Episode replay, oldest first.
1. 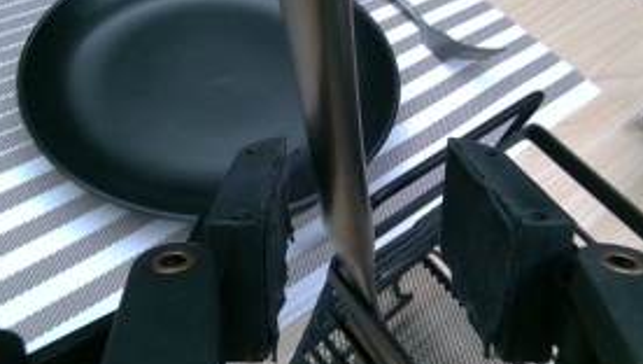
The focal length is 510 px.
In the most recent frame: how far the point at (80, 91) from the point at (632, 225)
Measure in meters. About 0.270m.
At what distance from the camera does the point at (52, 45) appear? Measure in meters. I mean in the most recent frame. About 0.286m.
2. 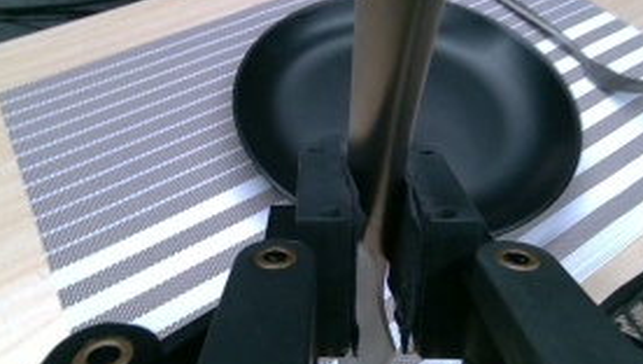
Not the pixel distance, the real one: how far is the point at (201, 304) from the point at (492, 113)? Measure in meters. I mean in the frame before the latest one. About 0.304m.
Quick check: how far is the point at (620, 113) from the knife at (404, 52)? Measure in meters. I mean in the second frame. About 0.336m.
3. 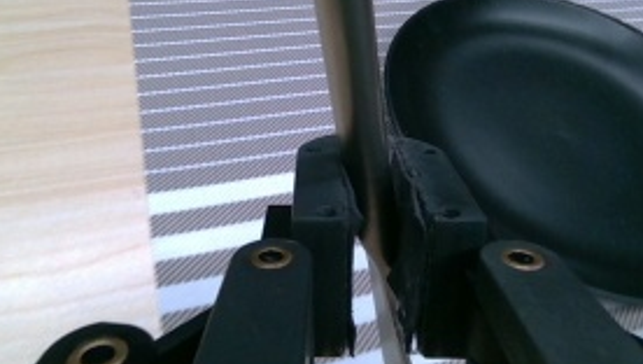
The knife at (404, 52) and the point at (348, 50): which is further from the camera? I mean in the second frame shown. The point at (348, 50).
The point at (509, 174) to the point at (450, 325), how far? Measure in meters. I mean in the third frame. About 0.192m.
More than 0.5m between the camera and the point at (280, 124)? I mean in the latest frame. No.
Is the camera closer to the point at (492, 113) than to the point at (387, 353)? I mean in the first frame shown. No.
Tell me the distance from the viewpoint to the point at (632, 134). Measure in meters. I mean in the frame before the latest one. About 0.331m.
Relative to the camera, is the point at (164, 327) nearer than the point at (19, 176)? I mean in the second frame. Yes.
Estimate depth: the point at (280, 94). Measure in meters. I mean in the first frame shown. About 0.305m.
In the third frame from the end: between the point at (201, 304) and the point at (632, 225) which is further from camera The point at (632, 225).
